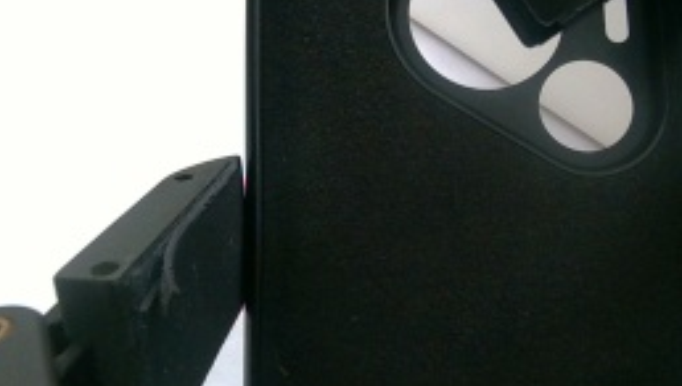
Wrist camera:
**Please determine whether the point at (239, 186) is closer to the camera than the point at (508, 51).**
Yep

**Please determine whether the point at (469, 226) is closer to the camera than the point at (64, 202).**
Yep

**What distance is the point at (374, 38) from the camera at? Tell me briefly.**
The depth of the point at (374, 38) is 10.0 centimetres.

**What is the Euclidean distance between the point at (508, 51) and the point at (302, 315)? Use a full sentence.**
The Euclidean distance from the point at (508, 51) to the point at (302, 315) measures 24.3 centimetres.

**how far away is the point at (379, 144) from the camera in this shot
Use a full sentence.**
Measured from the camera, the point at (379, 144) is 9.6 centimetres away.

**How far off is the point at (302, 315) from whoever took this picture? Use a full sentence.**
The photo places the point at (302, 315) at a depth of 8.9 centimetres.

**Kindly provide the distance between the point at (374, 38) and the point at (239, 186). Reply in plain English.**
Straight-line distance, the point at (374, 38) to the point at (239, 186): 3.4 centimetres.

